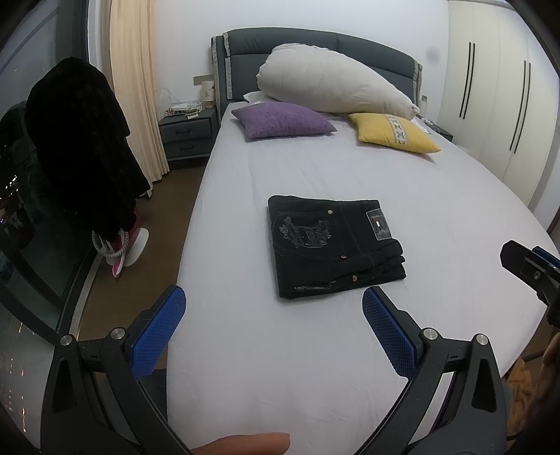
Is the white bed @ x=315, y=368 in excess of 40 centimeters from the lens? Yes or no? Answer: no
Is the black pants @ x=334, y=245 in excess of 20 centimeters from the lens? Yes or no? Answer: yes
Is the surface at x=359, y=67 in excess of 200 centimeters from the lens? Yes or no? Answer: no
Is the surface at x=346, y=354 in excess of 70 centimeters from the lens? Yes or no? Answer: no
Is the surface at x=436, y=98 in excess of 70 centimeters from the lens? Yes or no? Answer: yes
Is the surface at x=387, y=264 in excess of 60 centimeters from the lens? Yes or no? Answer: no
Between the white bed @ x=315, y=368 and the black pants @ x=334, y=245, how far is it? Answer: approximately 21.9 centimeters
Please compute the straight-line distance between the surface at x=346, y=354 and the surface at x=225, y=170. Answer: approximately 58.8 centimeters
